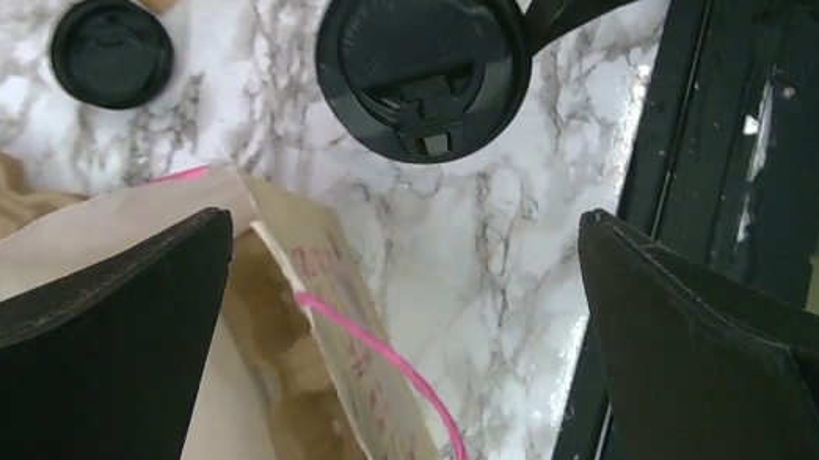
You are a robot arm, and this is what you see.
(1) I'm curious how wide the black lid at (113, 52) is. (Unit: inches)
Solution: 3.9
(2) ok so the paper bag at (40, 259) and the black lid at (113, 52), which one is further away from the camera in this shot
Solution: black lid
